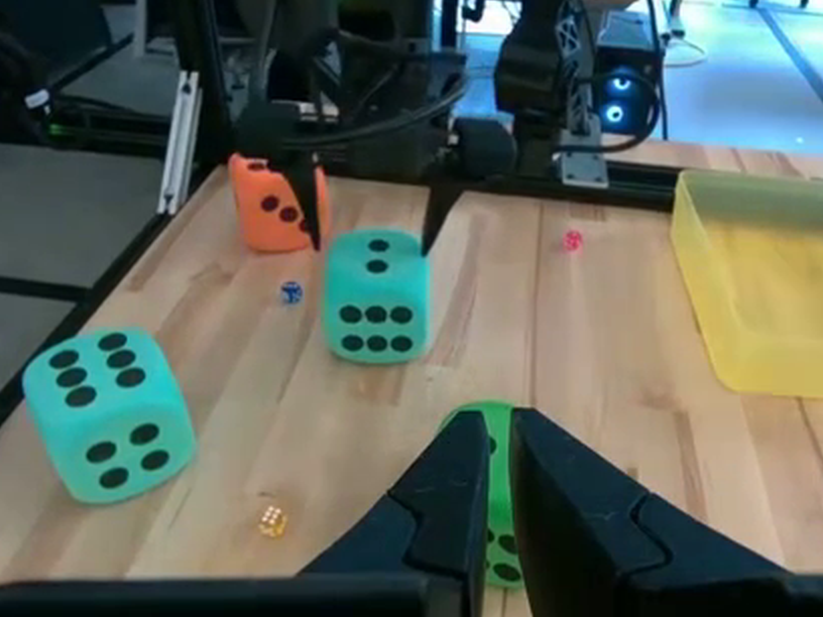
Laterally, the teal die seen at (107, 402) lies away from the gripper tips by 20.7cm to the left.
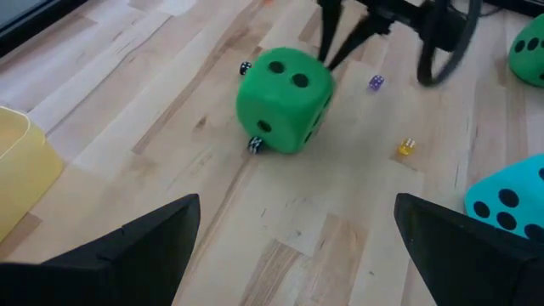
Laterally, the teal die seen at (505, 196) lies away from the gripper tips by 19.6cm to the right.
